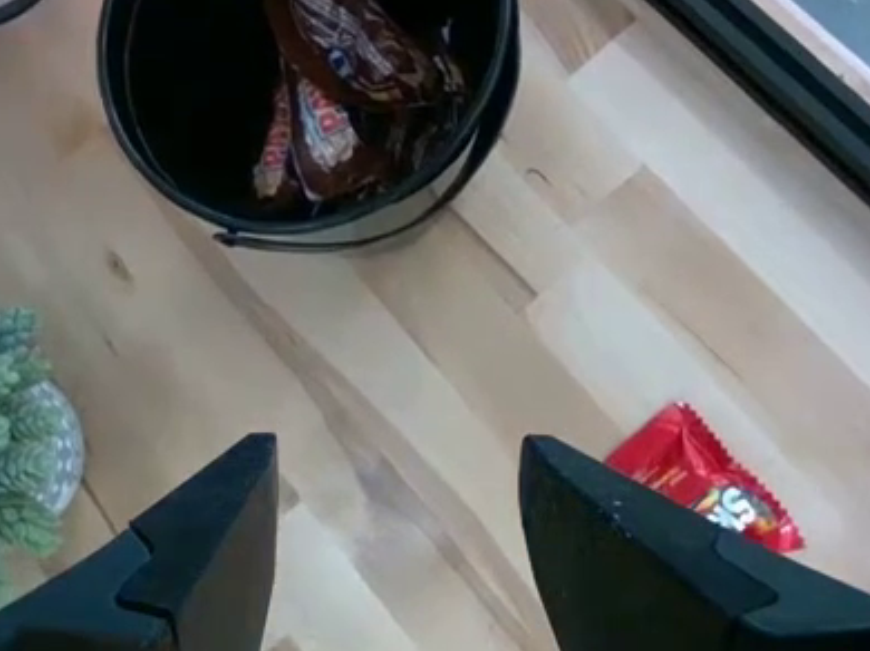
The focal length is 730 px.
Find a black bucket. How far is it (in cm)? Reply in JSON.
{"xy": [186, 36], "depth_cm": 29.4}
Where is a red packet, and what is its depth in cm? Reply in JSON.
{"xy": [672, 455], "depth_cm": 30.4}
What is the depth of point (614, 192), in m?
0.33
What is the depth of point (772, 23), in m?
0.30
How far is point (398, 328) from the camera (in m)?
0.34
